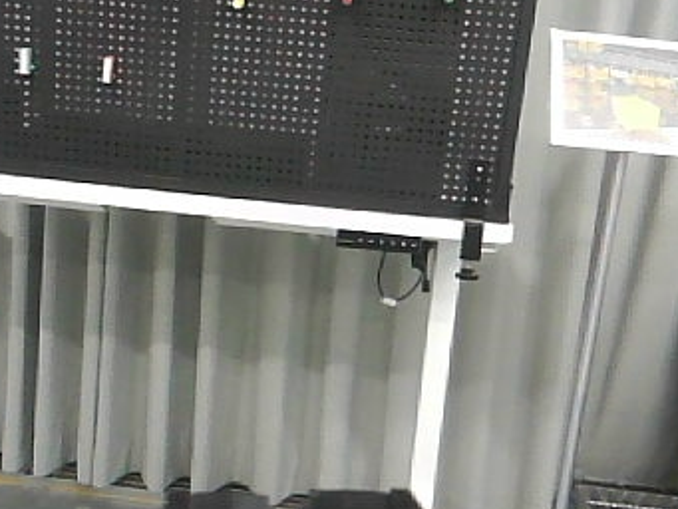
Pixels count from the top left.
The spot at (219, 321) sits 221.1 centimetres from the camera.
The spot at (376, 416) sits 227.7 centimetres from the camera.
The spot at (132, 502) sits 228.3 centimetres from the camera.
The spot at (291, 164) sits 150.0 centimetres from the camera.
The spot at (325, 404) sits 224.2 centimetres from the camera.
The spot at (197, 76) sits 148.0 centimetres from the camera.
